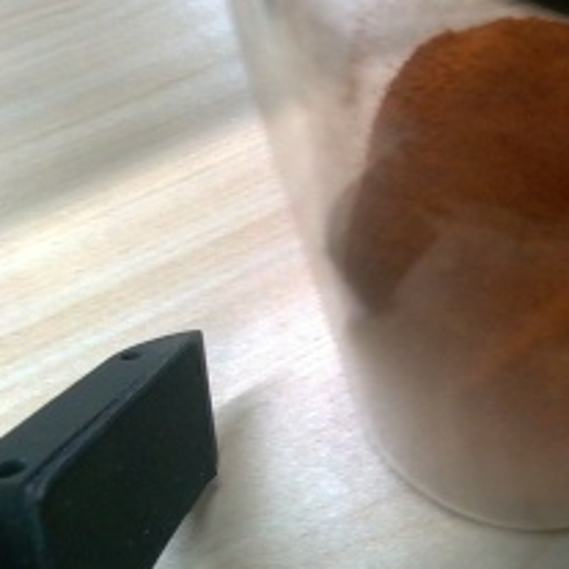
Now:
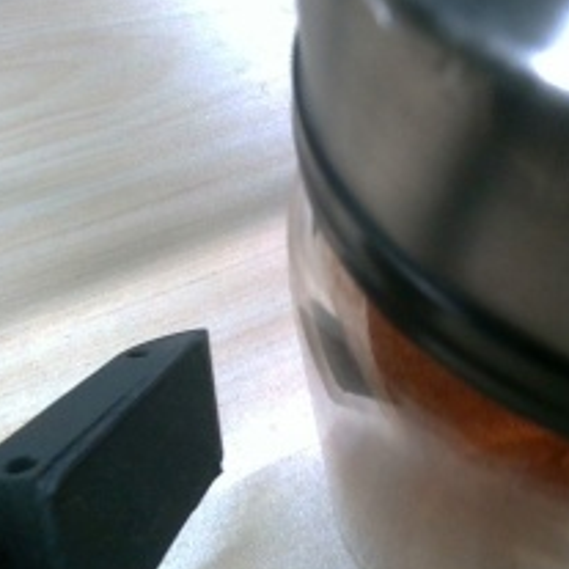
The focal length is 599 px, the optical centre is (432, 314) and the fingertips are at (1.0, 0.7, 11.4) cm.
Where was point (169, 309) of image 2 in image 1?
[162, 208]
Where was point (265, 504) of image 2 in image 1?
[279, 406]
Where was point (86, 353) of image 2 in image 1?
[78, 259]
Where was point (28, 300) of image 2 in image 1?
[12, 208]
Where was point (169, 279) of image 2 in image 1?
[161, 176]
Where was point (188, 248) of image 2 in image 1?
[178, 143]
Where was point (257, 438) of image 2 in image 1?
[265, 337]
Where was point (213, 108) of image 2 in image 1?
out of view
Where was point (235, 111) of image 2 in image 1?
out of view
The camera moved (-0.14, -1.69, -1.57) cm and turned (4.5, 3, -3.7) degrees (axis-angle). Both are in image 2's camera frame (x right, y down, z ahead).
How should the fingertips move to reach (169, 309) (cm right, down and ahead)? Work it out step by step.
Same point in image 1: (162, 208)
Lens distortion: small
Without the rotation = (162, 208) rotated by (-4.5, -3, 3.7) degrees = (133, 236)
Parallax in y = 236 - 309 = -73 px
Pixels from centre = 236 - 314 = -78 px
Depth = (focal length * move down - pixels from centre * move ahead) / parallax = (599 * (-1.69) - (-78) * (-1.57)) / (-73) = (-1012.31 - 122.46) / (-73) = -1134.77 / (-73) = 15.5 cm
Right of the camera = (x - centre x) * depth / focal length = (169 - 432) * 15.5 / 599 = -6.8 cm
Down from the camera = (y - centre y) * depth / focal length = (309 - 314) * 15.5 / 599 = -0.1 cm
From the fingertips = (right, down, depth) - fingertips = (-6.8, -0.1, 15.5) - (1.0, 0.7, 11.4) = (-7.8, -0.8, 4.1) cm
Is that point where the fingertips would close? no
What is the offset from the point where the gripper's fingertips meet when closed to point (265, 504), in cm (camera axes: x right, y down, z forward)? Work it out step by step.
Same point in image 1: (279, 406)
Lens distortion: small
Without the rotation = (279, 406) rotated by (-4.5, -3, 3.7) degrees = (235, 445)
Parallax in y = 445 - 504 = -59 px
Pixels from centre = 445 - 314 = 131 px
Depth = (focal length * move down - pixels from centre * move ahead) / parallax = (599 * (-1.69) - 131 * (-1.57)) / (-59) = (-1012.31 - (-205.67)) / (-59) = -806.64 / (-59) = 13.7 cm
Right of the camera = (x - centre x) * depth / focal length = (265 - 432) * 13.7 / 599 = -3.8 cm
Down from the camera = (y - centre y) * depth / focal length = (504 - 314) * 13.7 / 599 = 4.3 cm
From the fingertips = (right, down, depth) - fingertips = (-3.8, 4.3, 13.7) - (1.0, 0.7, 11.4) = (-4.8, 3.6, 2.3) cm
Is that point where the fingertips would close? no
